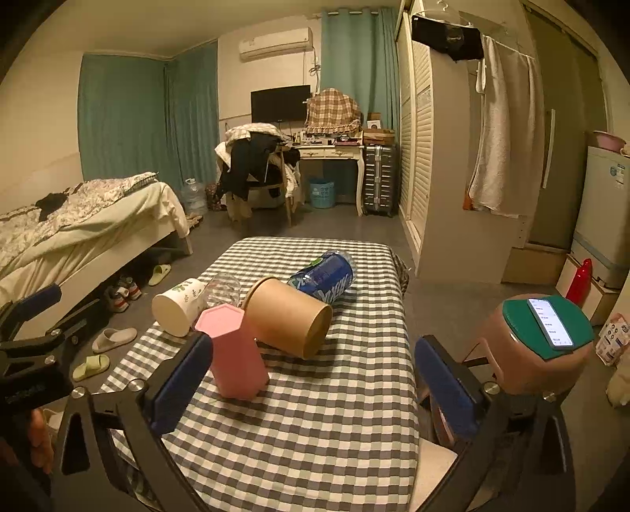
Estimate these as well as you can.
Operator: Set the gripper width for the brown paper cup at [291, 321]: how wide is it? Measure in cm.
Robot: 7.2
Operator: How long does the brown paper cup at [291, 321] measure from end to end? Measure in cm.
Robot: 10.4
